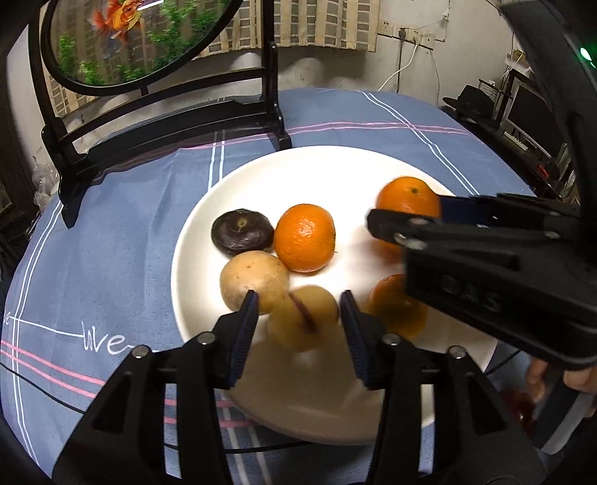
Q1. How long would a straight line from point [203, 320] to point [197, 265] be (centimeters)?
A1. approximately 4.1 centimeters

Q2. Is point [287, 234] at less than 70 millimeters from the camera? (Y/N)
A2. N

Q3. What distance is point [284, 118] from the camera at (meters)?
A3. approximately 0.337 meters

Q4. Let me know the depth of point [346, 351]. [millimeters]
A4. approximately 131 millimeters

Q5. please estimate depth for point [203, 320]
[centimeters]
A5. approximately 12.6 centimeters

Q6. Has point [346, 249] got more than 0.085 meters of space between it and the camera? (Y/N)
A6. Y

